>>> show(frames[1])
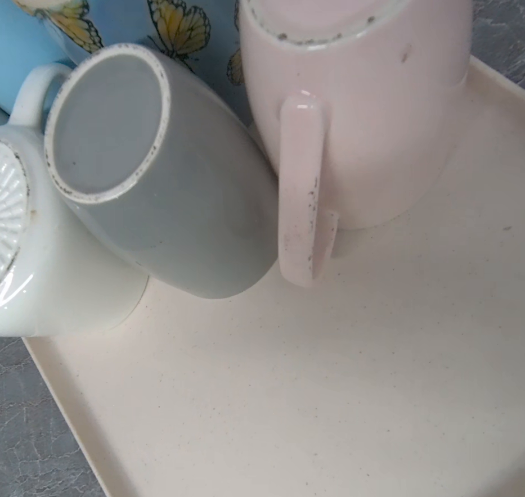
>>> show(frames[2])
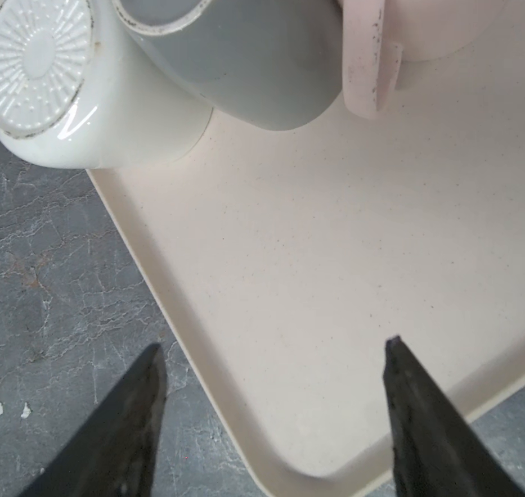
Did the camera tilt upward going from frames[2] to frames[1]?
Yes.
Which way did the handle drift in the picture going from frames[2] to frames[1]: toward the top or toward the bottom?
Toward the bottom.
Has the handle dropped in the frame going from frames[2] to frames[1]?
Yes.
